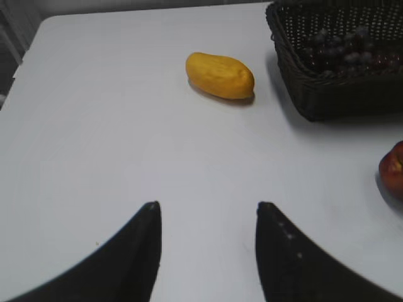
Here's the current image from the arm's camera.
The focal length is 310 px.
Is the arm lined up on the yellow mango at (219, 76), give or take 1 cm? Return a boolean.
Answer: False
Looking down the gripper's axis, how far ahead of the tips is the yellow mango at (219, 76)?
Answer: 36.3 cm along the approach axis.
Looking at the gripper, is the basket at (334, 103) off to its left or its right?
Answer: Right, no doubt.
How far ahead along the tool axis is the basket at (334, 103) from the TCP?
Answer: Something like 30.3 cm.
